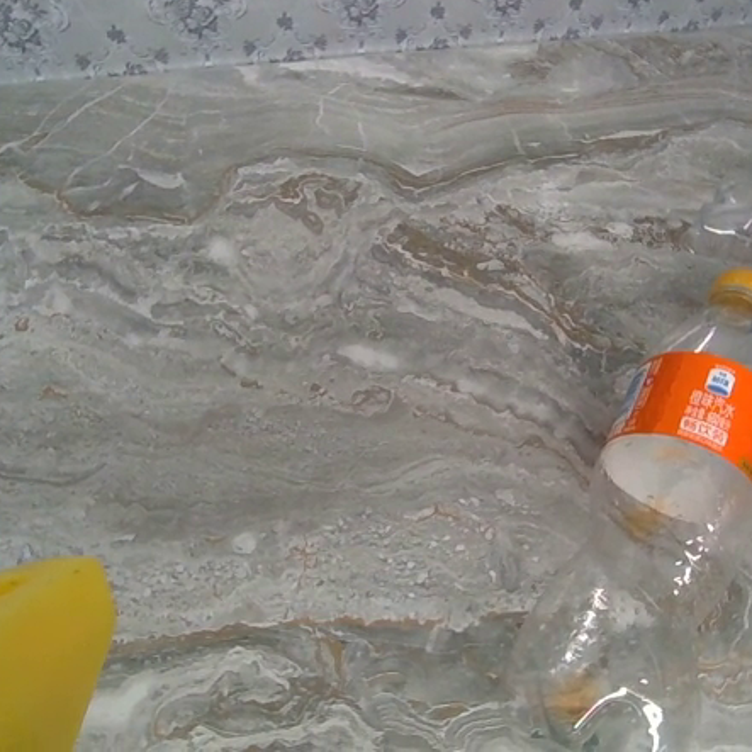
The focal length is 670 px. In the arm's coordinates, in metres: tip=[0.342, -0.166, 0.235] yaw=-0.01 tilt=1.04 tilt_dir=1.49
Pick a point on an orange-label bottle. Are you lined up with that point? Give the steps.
Orange-label bottle: at (691, 447)
Where the gripper would land if lowered vertically: (382, 719)
Gap right in the picture ≈ 0.121 m
Gap up in the picture ≈ 0.095 m
Picture right, in the arm's axes = (cos(yaw), sin(yaw)) = (cos(-0.01), sin(-0.01)) = (1.000, -0.010)
Picture up, in the arm's axes = (-sin(yaw), cos(yaw)) = (0.010, 1.000)
Move = gap right × picture right + gap up × picture up = 0.121 × (1.000, -0.010) + 0.095 × (0.010, 1.000) = (0.122, 0.094) m
Goal = tip + move = (0.342, -0.166) + (0.122, 0.094) = (0.464, -0.072) m
Length of the move = √(0.122² + 0.094²) = 0.154 m
Lined up (within 0.02 m)? 0.154 ≥ 0.02, so no
